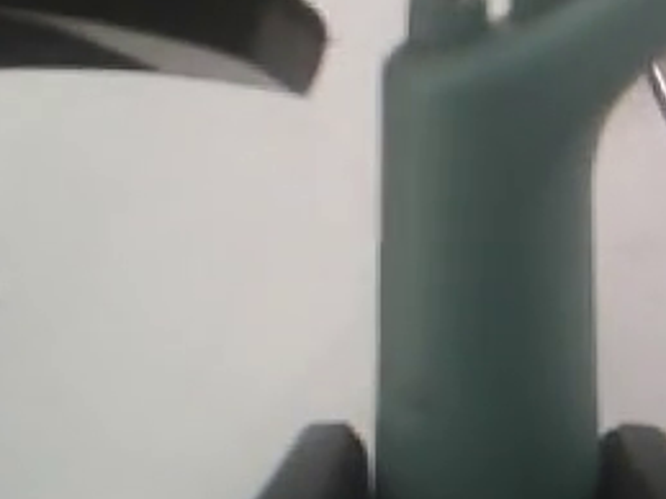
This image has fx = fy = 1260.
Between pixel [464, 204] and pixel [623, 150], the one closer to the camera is pixel [464, 204].
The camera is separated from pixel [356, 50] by 15.3 inches.
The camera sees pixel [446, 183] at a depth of 3.9 inches.
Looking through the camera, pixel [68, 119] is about 17.3 inches away.
